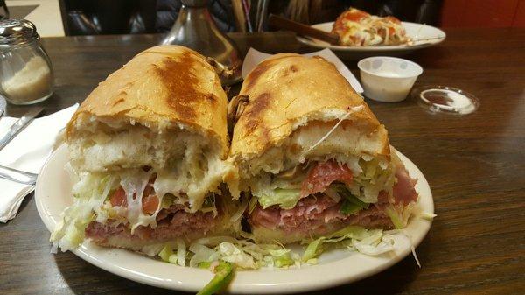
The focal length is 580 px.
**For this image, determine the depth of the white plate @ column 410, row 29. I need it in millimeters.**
I'd say 850 millimeters.

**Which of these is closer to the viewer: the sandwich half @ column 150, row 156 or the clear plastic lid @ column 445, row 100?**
It's the sandwich half.

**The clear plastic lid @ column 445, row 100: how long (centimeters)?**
Somewhere around 8 centimeters.

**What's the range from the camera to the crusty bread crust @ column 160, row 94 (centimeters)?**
41 centimeters or so.

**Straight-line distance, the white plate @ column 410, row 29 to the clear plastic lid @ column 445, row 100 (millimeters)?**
Straight line: 226 millimeters.

